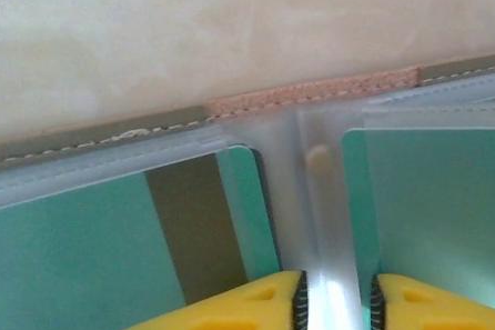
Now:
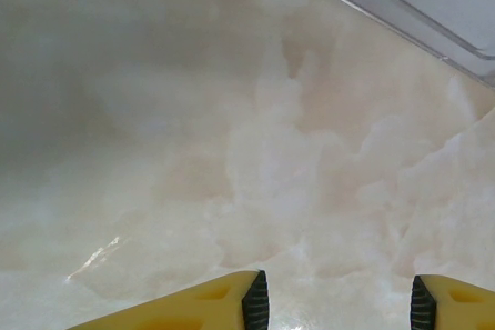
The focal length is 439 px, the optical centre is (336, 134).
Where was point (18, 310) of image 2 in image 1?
out of view
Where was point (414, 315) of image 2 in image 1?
on the gripper
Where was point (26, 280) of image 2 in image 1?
out of view
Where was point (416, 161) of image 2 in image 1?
out of view
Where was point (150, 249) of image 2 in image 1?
out of view
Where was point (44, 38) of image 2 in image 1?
out of view
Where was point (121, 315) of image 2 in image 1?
on the gripper
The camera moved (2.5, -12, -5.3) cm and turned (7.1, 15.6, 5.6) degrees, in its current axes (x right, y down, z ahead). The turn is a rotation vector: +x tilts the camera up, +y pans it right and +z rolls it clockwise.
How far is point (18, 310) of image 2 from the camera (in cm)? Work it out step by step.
Match in image 1: out of view, so can't triangulate
Depth by eye ≈ 10.9 cm
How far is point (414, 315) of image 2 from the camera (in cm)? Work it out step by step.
Match in image 1: it moves with the camera, so can't triangulate
Depth by eye ≈ 9.2 cm
